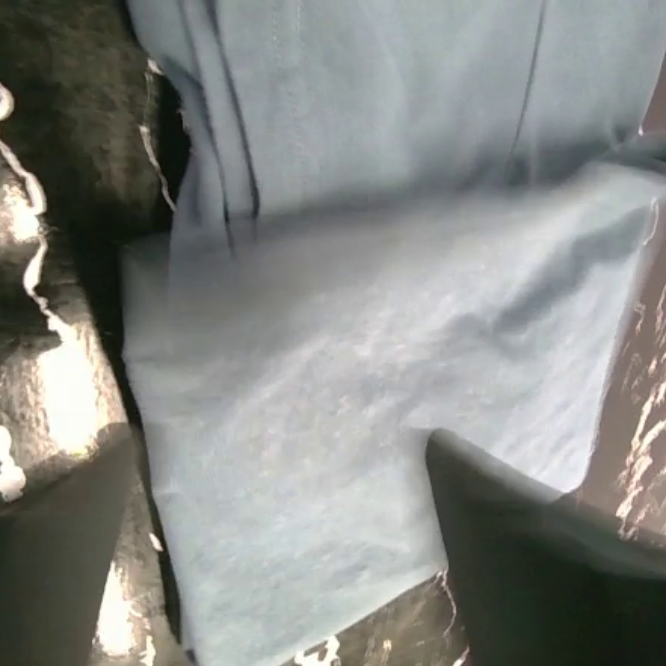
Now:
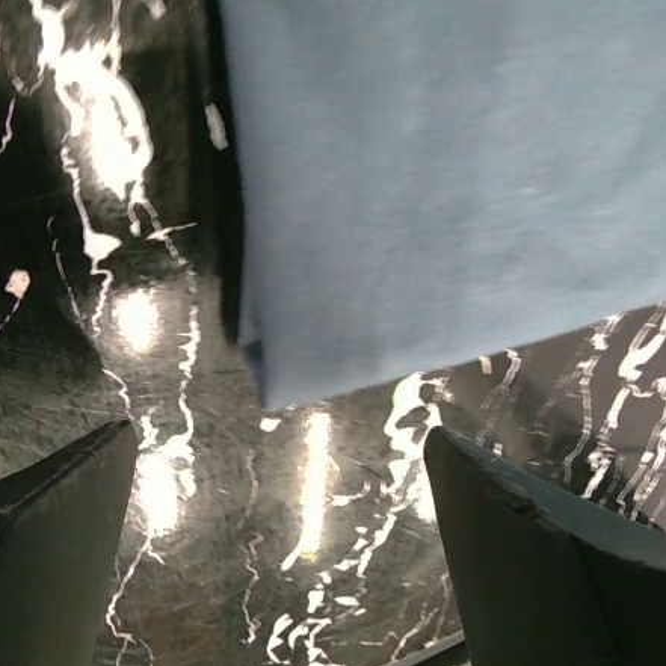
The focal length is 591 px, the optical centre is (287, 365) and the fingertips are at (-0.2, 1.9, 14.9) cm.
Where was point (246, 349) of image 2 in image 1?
[188, 650]
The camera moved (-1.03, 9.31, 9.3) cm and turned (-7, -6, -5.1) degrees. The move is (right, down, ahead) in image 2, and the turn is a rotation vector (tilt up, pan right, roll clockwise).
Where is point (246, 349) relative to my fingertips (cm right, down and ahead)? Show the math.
Same point in image 1: (188, 650)
Lens distortion: small
Without the rotation = (188, 650) rotated by (7, 6, 5.1) degrees = (234, 556)
Disparity in y = 556 - 349 = 207 px
Pixels from centre = 556 - 365 = 191 px
Depth = (focal length * move down - pixels from centre * move ahead) / disparity = (591 * 9.31 - 191 * 9.3) / 207 = (5502.21 - 1776.3) / 207 = 3725.91 / 207 = 18.0 cm
Right of the camera = (x - centre x) * depth / focal length = (246 - 287) * 18.0 / 591 = -1.2 cm
Down from the camera = (y - centre y) * depth / focal length = (349 - 365) * 18.0 / 591 = -0.5 cm
Offset = (right, down, depth) - fingertips = (-1.2, -0.5, 18.0) - (-0.2, 1.9, 14.9) = (-1.0, -2.4, 3.1) cm
Between the fingers? no
